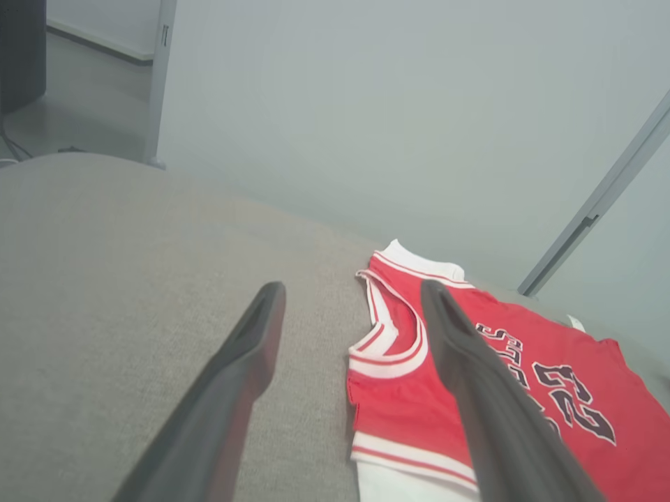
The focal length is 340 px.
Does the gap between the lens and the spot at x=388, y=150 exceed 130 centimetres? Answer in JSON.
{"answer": false}

